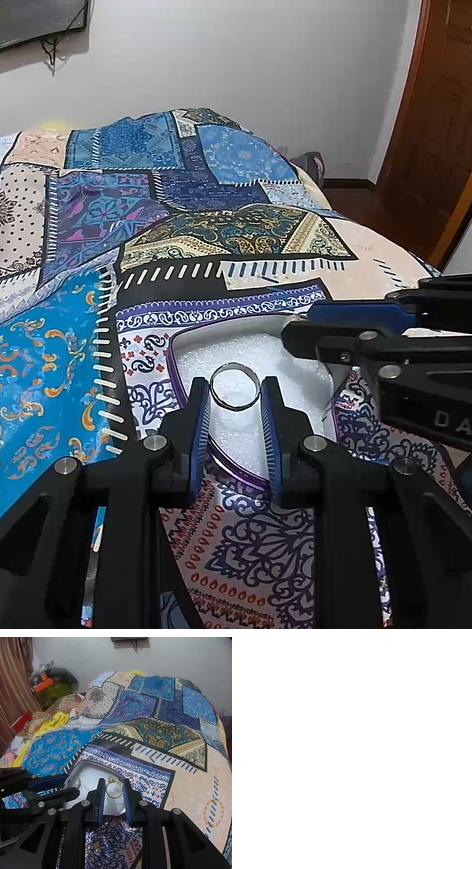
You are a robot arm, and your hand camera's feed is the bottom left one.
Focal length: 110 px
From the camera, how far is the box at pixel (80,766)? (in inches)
That's 6.3 inches.
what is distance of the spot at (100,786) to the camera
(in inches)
About 4.0 inches from the camera.
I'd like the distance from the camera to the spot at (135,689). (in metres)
0.518 metres or so.
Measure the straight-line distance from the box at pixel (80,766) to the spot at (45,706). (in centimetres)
About 180.2 centimetres apart.
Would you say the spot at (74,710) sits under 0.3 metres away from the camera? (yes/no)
no
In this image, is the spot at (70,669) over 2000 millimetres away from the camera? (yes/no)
no
